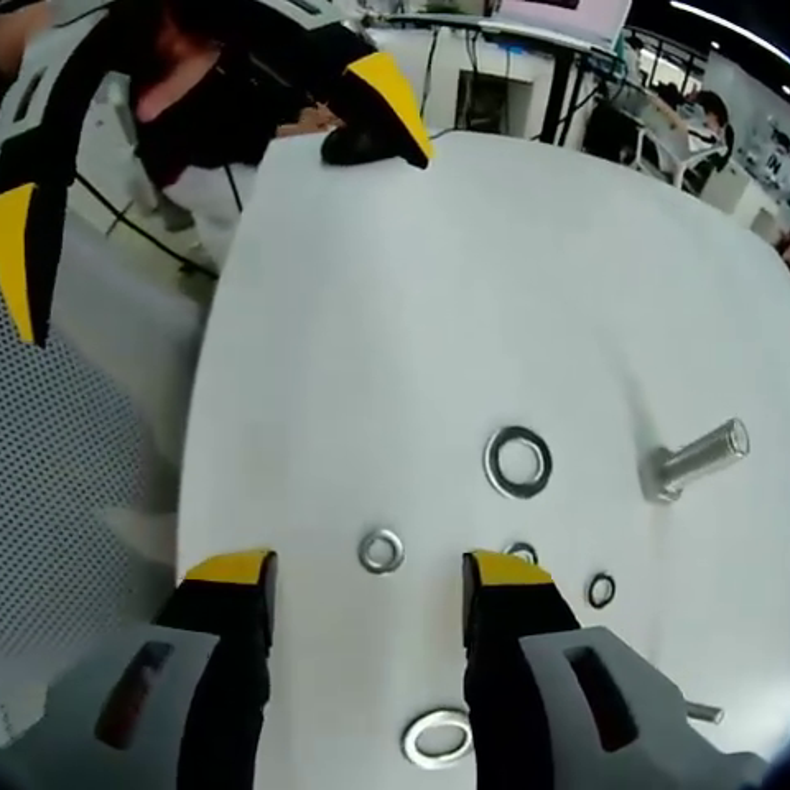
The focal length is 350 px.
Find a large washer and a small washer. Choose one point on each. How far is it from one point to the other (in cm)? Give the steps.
Large washer: at (519, 461), depth ≈ 14.4 cm
Small washer: at (384, 550), depth ≈ 13.2 cm
Gap in the image plane ≈ 7.1 cm
Depth gap = 14.4 - 13.2 = 1.2 cm
Straight-line distance = sqrt(gap in the image plane^2 + depth gap^2) = sqrt(7.1^2 + 1.2^2) = 7.2 cm
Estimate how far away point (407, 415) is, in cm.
15.8
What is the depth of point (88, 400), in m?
0.14
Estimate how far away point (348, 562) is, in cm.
13.1
